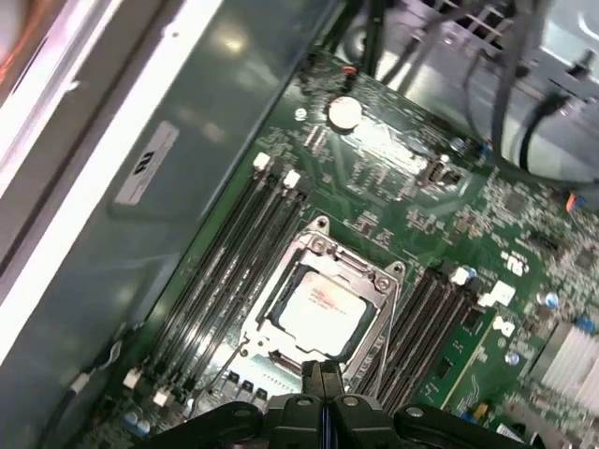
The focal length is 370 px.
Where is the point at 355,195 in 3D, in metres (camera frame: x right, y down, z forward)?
(0.036, -0.021, 0.236)

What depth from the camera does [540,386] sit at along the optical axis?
23.7 cm

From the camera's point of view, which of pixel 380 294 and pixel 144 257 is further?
pixel 380 294

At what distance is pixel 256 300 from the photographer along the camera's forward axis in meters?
0.23

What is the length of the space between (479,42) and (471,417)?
9.65 inches

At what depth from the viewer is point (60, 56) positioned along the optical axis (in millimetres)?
250

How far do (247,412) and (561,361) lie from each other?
0.22 m

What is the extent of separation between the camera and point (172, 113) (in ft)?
0.39

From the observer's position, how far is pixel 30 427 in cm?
15.9

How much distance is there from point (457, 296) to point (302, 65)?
0.570ft

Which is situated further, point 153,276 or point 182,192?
point 153,276

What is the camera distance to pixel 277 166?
217 mm

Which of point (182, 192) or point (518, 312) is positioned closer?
point (182, 192)

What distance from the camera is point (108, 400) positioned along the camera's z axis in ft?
0.76

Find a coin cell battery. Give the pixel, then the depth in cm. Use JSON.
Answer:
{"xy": [344, 112], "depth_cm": 23.1}

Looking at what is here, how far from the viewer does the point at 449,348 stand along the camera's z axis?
0.23m

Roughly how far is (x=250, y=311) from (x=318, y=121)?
0.421 ft

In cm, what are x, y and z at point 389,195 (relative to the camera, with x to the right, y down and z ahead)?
(5.8, -2.2, 23.7)
